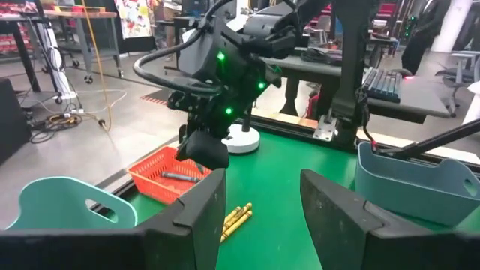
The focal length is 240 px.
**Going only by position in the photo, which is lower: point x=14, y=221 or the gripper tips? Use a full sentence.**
In the photo, point x=14, y=221 appears lower than the gripper tips.

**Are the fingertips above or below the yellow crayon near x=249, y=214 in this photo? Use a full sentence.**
In the photo, the fingertips are above the yellow crayon near x=249, y=214.

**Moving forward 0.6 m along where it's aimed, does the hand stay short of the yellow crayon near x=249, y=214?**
no

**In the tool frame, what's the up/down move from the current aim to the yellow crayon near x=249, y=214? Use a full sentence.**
For the arm to point straight at the yellow crayon near x=249, y=214, its up/down shift in the gripper's own frame is 0.222 m down.

